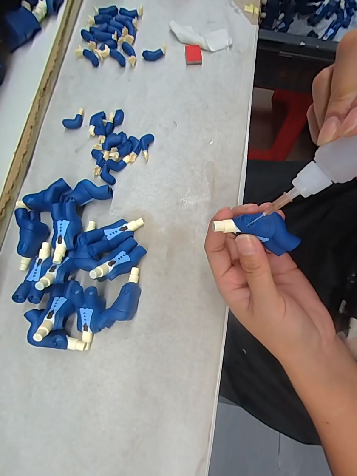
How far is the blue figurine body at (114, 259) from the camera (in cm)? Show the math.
Endpoints: (90, 278), (136, 242)
True size ≈ 5.2 cm
Size in pixels = √((136 - 90)² + (278 - 242)²) = 58 px
Focal length ≈ 240 px
Depth = focal length × true size / size in pixels = 240 × 5.2 / 58 = 21.5 cm
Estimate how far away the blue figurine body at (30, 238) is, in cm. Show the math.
Endpoints: (21, 206), (25, 270)
True size ≈ 6.1 cm
Size in pixels = √((25 - 21)² + (270 - 206)²) = 64 px
Depth = focal length × true size / size in pixels = 240 × 6.1 / 64 = 22.9 cm
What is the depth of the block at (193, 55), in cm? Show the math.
Endpoints: (193, 45), (193, 65)
True size ≈ 2.4 cm
Size in pixels = 65 - 45 = 20 px
Depth = focal length × true size / size in pixels = 240 × 2.4 / 20 = 28.8 cm
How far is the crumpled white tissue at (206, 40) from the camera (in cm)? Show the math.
Endpoints: (171, 32), (232, 41)
True size ≈ 7.2 cm
Size in pixels = √((232 - 171)² + (41 - 32)²) = 62 px
Depth = focal length × true size / size in pixels = 240 × 7.2 / 62 = 27.9 cm
